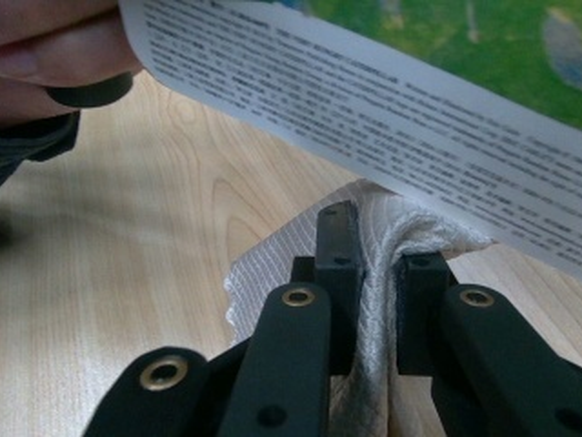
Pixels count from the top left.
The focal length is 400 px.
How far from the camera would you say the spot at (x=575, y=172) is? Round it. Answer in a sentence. The spot at (x=575, y=172) is at a depth of 6 cm.
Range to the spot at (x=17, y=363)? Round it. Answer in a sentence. The scene depth at the spot at (x=17, y=363) is 17 cm.
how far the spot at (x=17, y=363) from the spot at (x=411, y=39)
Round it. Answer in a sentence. The Euclidean distance from the spot at (x=17, y=363) to the spot at (x=411, y=39) measures 20 cm.
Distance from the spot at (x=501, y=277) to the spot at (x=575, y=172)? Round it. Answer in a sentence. Measured in 3D, the distance from the spot at (x=575, y=172) to the spot at (x=501, y=277) is 13 cm.
